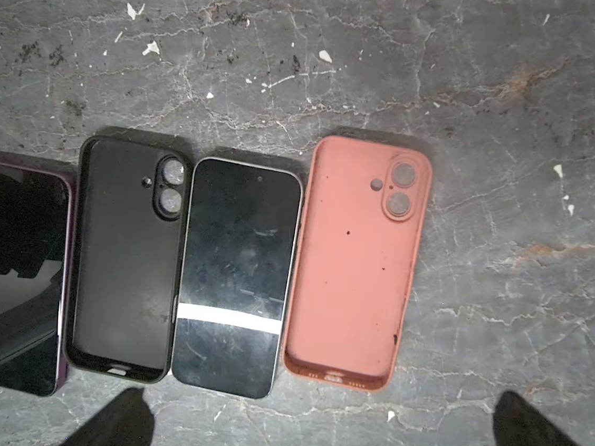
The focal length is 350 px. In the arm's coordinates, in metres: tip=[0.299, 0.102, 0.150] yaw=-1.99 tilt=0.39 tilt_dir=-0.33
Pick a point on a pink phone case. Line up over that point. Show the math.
Pink phone case: at (359, 244)
Going straight down, the gripper lands at: (335, 269)
Gap right in the image ≈ 0.016 m
Gap up in the image ≈ 0.016 m
Image right, in the arm's axes = (cos(yaw), sin(yaw)) = (cos(-1.99), sin(-1.99)) = (-0.407, -0.913)
Image up, in the arm's axes = (-sin(yaw), cos(yaw)) = (0.913, -0.407)
Move = gap right × image right + gap up × image up = 0.016 × (-0.407, -0.913) + 0.016 × (0.913, -0.407) = (0.008, -0.021) m
Target = tip + move = (0.299, 0.102) + (0.008, -0.021) = (0.307, 0.081) m
Length of the move = √(0.008² + (-0.021)²) = 0.022 m
Lined up already (within 0.02 m)? 0.022 ≥ 0.02, so no
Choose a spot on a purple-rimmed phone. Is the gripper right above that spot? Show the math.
Purple-rimmed phone: at (14, 270)
Going straight down, the gripper lands at: (335, 269)
Gap right in the image ≈ -0.220 m
Gap up in the image ≈ -0.005 m
Image right, in the arm's axes = (cos(yaw), sin(yaw)) = (cos(-1.99), sin(-1.99)) = (-0.407, -0.913)
Image up, in the arm's axes = (-sin(yaw), cos(yaw)) = (0.913, -0.407)
Move = gap right × image right + gap up × image up = -0.220 × (-0.407, -0.913) + (-0.005) × (0.913, -0.407) = (0.085, 0.203) m
Target = tip + move = (0.299, 0.102) + (0.085, 0.203) = (0.384, 0.305) m
Length of the move = √(0.085² + 0.203²) = 0.220 m
Lined up (within 0.02 m)? 0.220 ≥ 0.02, so no
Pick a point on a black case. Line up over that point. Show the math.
Black case: at (127, 244)
Going straight down, the gripper lands at: (335, 269)
Gap right in the image ≈ -0.141 m
Gap up in the image ≈ 0.014 m
Image right, in the arm's axes = (cos(yaw), sin(yaw)) = (cos(-1.99), sin(-1.99)) = (-0.407, -0.913)
Image up, in the arm's axes = (-sin(yaw), cos(yaw)) = (0.913, -0.407)
Move = gap right × image right + gap up × image up = -0.141 × (-0.407, -0.913) + 0.014 × (0.913, -0.407) = (0.070, 0.123) m
Target = tip + move = (0.299, 0.102) + (0.070, 0.123) = (0.369, 0.225) m
Length of the move = √(0.070² + 0.123²) = 0.142 m
Lined up already (within 0.02 m)? 0.142 ≥ 0.02, so no
